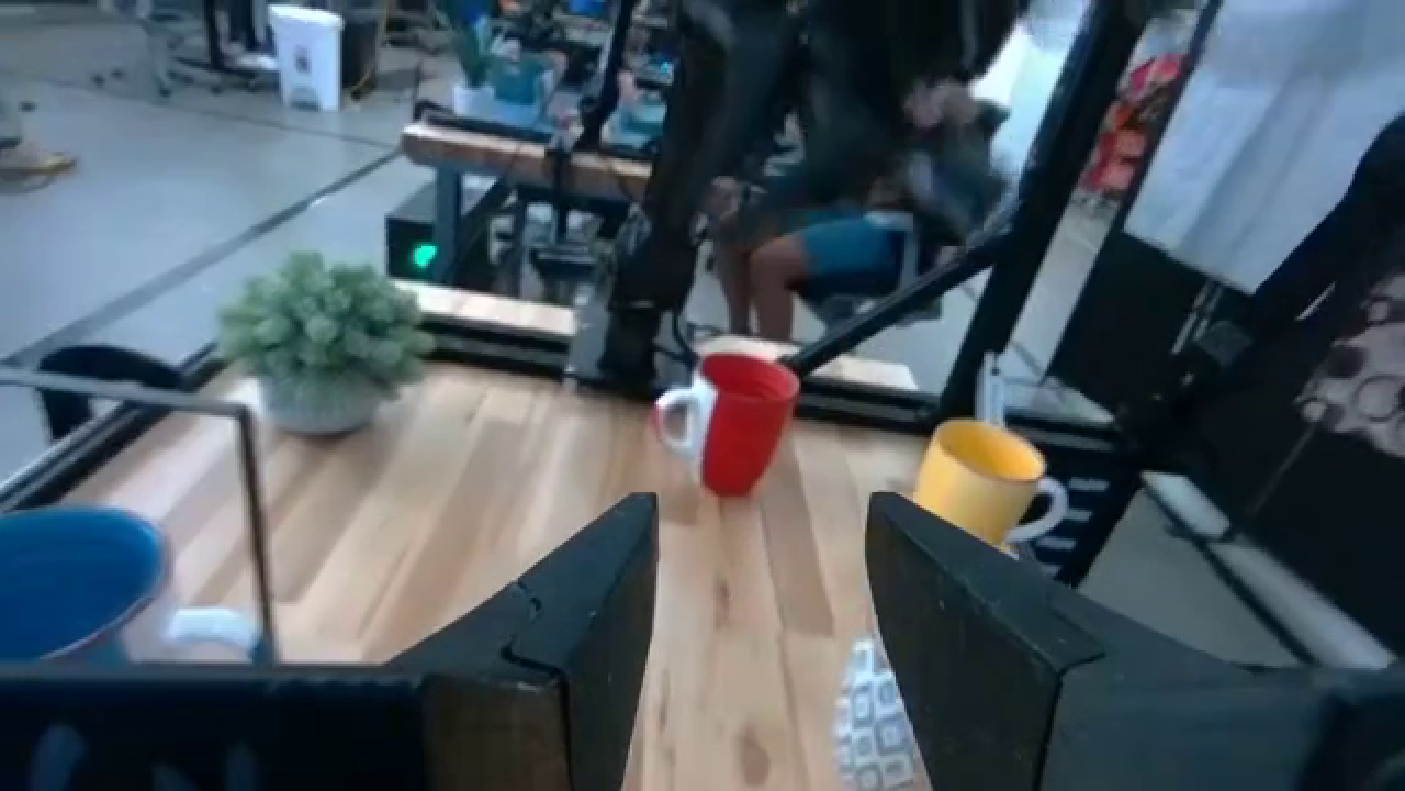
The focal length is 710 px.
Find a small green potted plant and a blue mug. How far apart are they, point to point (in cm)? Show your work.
Small green potted plant: at (319, 326), depth ~ 51.5 cm
Blue mug: at (128, 629), depth ~ 24.8 cm
Difference across the image ~ 15.6 cm
Depth difference = 51.5 - 24.8 = 26.7 cm
Distance = sqrt(difference across the image**2 + depth difference**2) = sqrt(15.6**2 + 26.7**2) = 30.9 cm
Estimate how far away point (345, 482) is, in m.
0.549
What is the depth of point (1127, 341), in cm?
282.4
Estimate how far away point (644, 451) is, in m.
0.664
